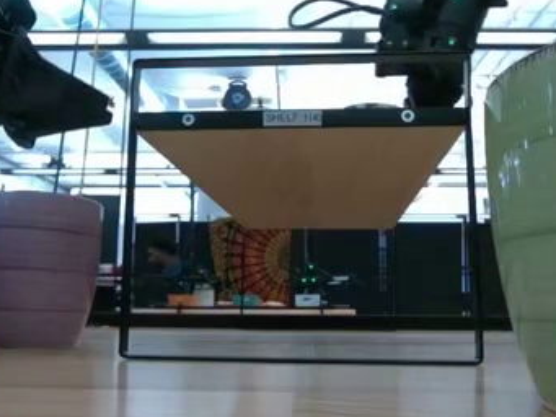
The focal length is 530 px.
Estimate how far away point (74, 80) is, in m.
0.425
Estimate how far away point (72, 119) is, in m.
0.467
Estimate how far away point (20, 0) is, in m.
0.442
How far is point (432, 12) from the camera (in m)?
0.673
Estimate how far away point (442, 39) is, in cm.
62.9
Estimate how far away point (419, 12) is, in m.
0.664
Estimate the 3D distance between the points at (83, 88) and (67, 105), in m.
0.019
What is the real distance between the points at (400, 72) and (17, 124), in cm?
44.7
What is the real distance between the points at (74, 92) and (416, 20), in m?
0.443
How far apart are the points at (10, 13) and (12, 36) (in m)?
0.063
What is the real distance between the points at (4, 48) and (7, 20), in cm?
6.8
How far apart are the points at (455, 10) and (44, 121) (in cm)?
47.2
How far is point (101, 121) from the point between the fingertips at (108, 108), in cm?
1.9
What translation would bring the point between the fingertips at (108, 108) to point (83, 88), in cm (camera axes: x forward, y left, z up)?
-2.8, 1.0, 0.8
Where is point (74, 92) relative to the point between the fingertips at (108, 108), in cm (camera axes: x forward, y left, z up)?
-3.2, 1.6, 0.5
